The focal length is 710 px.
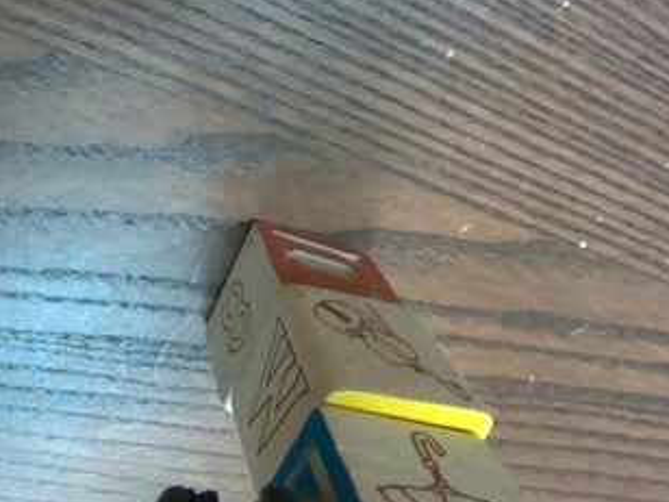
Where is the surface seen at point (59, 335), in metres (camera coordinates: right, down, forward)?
(-0.063, 0.019, 0.154)

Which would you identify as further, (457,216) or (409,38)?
(457,216)

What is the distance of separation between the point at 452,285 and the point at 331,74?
2.49 inches

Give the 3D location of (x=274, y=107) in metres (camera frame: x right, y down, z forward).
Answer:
(-0.012, -0.029, 0.144)

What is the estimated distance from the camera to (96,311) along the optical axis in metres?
0.154

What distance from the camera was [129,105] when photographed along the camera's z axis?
135 mm

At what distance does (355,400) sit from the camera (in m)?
0.106

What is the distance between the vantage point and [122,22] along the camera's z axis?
0.127m

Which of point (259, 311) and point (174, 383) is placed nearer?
point (259, 311)

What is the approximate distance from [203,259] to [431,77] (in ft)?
0.202

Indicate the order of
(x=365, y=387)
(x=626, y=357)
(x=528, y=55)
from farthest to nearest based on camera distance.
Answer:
(x=626, y=357), (x=528, y=55), (x=365, y=387)

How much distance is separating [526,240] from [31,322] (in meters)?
0.118

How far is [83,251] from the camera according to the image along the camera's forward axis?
0.146 m

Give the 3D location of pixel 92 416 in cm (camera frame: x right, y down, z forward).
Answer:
(-6.0, 4.1, 16.7)

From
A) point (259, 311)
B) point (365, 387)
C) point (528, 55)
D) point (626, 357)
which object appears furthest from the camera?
point (626, 357)

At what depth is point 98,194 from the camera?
0.141 metres

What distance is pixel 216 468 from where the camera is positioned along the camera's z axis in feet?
0.613

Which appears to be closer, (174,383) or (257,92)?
(257,92)

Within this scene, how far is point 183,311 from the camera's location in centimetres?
16.1

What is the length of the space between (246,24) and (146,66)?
21 mm

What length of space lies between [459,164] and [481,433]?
0.220 feet

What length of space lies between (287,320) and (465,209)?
0.064 metres

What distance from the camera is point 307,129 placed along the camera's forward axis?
0.488 feet
